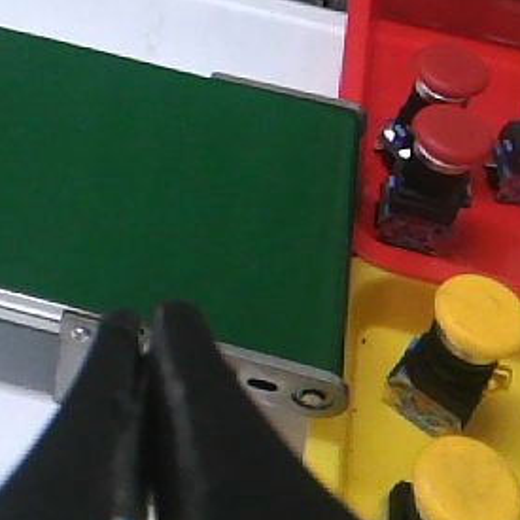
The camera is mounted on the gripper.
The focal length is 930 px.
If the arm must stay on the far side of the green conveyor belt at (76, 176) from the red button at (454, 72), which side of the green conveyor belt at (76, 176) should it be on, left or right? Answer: left
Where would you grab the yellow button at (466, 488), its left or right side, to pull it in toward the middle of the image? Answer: left
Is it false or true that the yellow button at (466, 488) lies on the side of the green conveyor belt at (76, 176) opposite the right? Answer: false
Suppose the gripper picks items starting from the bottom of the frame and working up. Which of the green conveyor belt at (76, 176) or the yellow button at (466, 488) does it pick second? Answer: the green conveyor belt
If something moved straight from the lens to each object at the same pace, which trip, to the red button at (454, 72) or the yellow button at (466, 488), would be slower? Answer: the red button
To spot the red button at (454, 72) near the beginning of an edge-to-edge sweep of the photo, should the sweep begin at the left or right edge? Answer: right
